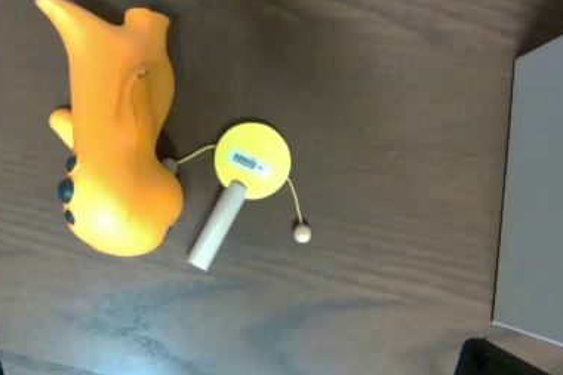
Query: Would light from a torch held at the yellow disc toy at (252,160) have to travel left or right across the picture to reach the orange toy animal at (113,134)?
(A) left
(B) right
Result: A
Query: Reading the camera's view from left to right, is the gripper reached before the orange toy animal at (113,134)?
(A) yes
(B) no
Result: B
